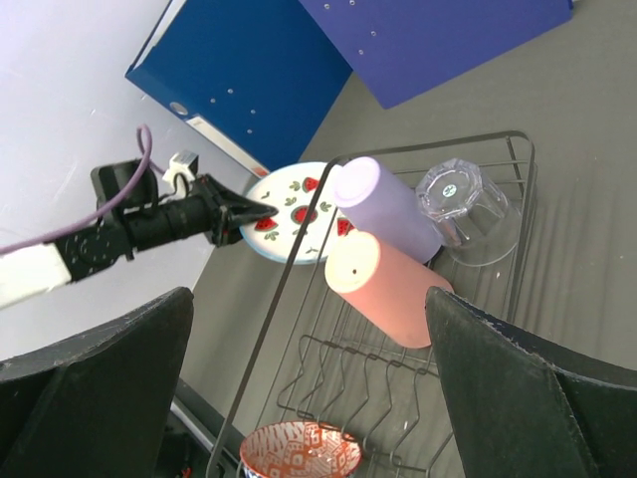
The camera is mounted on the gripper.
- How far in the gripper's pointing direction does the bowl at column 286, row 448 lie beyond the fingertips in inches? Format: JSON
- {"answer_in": 0.7}
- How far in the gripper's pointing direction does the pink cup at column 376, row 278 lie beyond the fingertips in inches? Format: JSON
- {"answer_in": 4.2}
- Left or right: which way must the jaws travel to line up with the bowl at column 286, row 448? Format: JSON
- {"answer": "left"}
